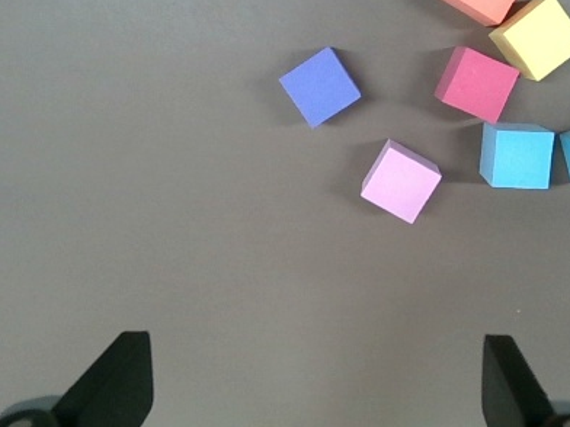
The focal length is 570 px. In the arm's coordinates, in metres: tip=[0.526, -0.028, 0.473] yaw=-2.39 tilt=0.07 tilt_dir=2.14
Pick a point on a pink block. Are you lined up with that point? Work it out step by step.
Pink block: at (403, 177)
Going straight down, the gripper lands at: (348, 144)
Offset right in the image ≈ 0.058 m
Offset up in the image ≈ -0.028 m
Image right, in the arm's axes = (cos(yaw), sin(yaw)) = (cos(-2.39), sin(-2.39)) = (-0.731, -0.683)
Image up, in the arm's axes = (-sin(yaw), cos(yaw)) = (0.683, -0.731)
Move = offset right × image right + offset up × image up = 0.058 × (-0.731, -0.683) + (-0.028) × (0.683, -0.731) = (-0.062, -0.019) m
Target = tip + move = (0.526, -0.028) + (-0.062, -0.019) = (0.464, -0.047) m
Length of the move = √((-0.062)² + (-0.019)²) = 0.065 m
Lined up (within 0.02 m)? 0.065 ≥ 0.02, so no
